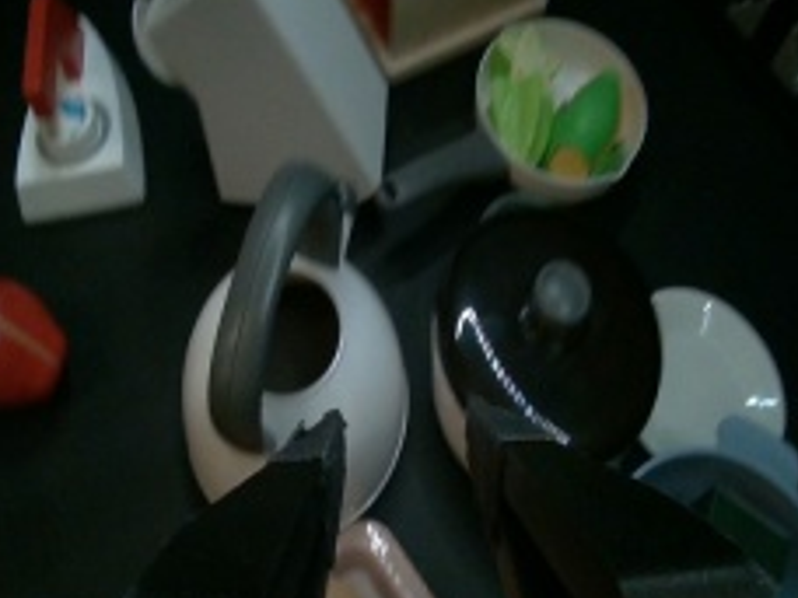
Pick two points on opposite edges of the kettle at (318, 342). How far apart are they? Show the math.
Real span ≈ 10.1 cm
Opposite edges: (199, 321), (399, 357)
Apparent span = √((399 - 199)² + (357 - 321)²) = 203 px
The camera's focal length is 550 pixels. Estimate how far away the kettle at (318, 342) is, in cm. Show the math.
Distance = focal length · real span / apparent span = 550 · 10.1 / 203 = 27.4 cm
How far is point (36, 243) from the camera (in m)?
0.353
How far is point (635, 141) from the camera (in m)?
0.364
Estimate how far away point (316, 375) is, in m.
0.260
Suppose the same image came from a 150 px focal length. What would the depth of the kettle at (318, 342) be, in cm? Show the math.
Distance = focal length · real span / apparent span = 150 · 10.1 / 203 = 7.5 cm
